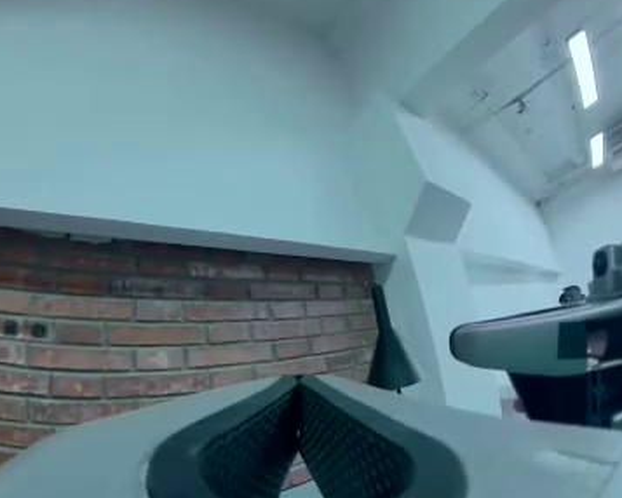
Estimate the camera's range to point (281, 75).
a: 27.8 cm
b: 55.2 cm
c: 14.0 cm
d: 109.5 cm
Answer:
d
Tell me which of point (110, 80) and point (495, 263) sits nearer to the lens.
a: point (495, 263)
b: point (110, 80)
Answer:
b
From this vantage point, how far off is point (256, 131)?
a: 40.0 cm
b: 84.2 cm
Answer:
b
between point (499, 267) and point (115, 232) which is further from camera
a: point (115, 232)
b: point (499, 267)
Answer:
b
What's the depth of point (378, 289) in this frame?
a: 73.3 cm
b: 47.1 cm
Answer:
a
